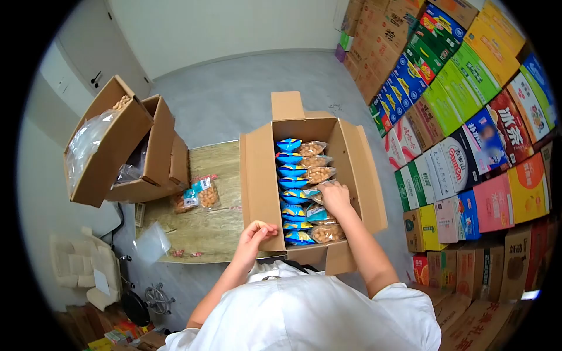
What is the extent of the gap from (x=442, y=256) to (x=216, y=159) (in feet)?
5.588

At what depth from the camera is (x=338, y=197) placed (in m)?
0.495

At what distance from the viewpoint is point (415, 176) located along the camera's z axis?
50.98 inches

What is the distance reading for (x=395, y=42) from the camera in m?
1.085

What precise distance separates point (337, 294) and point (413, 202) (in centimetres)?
151.4

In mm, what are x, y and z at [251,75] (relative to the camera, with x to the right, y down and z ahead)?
(-438, -1150, 1760)

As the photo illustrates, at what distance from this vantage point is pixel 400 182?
4.918 feet

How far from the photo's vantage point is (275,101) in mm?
595

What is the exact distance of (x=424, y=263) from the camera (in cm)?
111.7

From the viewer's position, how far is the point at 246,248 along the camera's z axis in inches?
14.19

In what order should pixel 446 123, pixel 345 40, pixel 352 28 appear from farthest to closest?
pixel 345 40 → pixel 352 28 → pixel 446 123

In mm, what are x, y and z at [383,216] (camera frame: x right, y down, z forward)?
(316, 134, 544)

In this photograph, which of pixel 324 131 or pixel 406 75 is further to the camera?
pixel 406 75

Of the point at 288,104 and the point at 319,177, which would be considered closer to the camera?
the point at 288,104

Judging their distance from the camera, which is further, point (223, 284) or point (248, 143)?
point (248, 143)

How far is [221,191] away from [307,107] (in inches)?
57.57

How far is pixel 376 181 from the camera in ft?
1.890

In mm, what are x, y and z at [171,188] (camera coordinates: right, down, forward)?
(-465, 44, 597)

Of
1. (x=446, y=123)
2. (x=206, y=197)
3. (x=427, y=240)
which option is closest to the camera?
(x=206, y=197)

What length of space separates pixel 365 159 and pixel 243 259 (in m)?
0.495

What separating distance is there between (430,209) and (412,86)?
41.15 inches

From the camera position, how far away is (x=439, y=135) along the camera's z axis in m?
0.967

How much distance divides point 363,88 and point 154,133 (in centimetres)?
208.4
